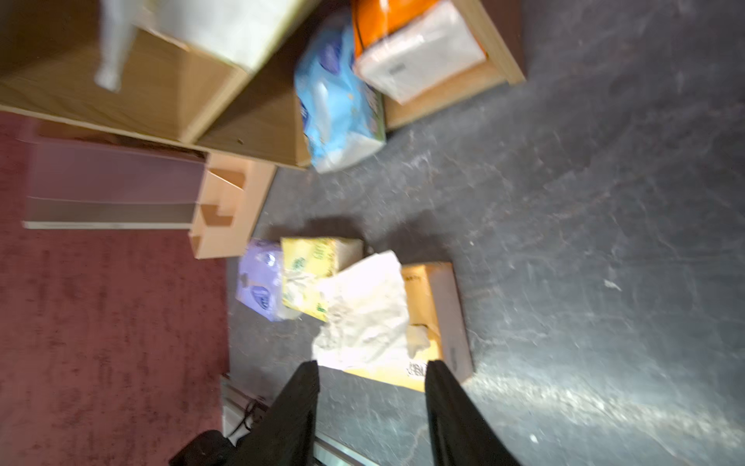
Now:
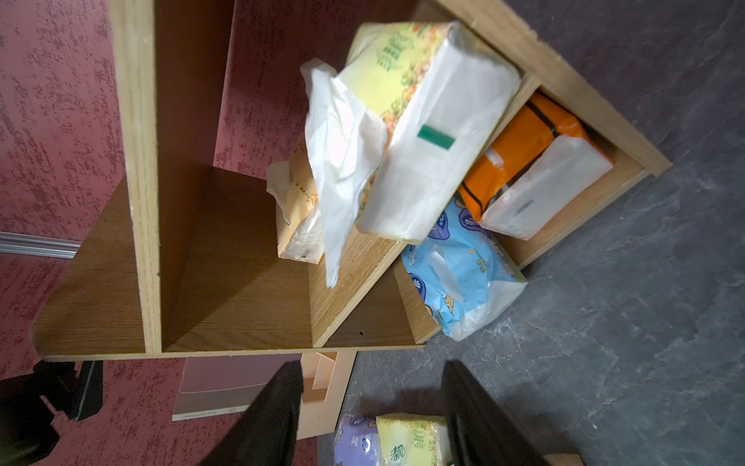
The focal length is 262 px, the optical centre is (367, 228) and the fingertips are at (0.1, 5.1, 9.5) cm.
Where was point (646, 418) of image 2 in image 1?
[513, 236]
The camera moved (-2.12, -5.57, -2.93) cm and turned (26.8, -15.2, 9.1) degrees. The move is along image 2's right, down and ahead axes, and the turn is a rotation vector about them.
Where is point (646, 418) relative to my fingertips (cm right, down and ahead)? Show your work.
Same point in image 1: (513, 236)
Lens distortion: small, but non-square pixels can throw off triangulation
Estimated depth ~ 18.7 cm
Right of the camera ~ 20.0 cm
Down from the camera ~ 12.8 cm
From the fingertips = (right, down, depth) - fingertips = (20.0, 12.8, 18.7) - (0.1, 5.1, 9.5) = (19.9, 7.7, 9.2) cm
Between the fingers? no
